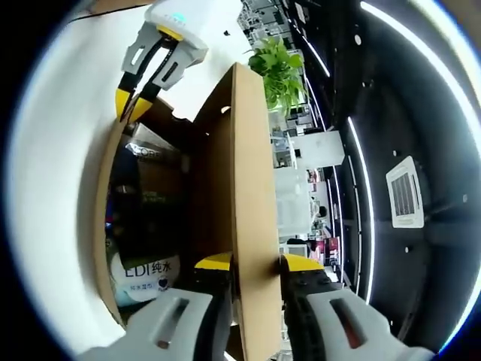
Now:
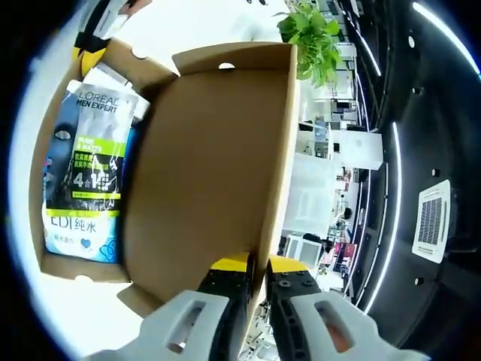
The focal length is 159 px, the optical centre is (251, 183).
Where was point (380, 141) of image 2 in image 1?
[338, 136]
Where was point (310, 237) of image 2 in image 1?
[294, 241]
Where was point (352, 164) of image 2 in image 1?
[316, 165]
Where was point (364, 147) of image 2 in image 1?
[324, 146]
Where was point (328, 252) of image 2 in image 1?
[314, 250]
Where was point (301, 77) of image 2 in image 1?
[269, 107]
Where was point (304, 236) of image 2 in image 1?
[288, 242]
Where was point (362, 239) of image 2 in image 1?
[342, 231]
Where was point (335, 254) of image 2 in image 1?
[321, 251]
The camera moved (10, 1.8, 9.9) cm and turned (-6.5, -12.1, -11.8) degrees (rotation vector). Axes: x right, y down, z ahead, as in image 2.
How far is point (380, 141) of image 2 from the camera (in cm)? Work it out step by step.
In image 1: (338, 136)
Lens distortion: too large to triangulate
Depth by eye ≈ 378.0 cm
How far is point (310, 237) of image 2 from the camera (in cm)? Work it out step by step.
In image 1: (294, 241)
Lens distortion: too large to triangulate
Depth by eye ≈ 220.8 cm
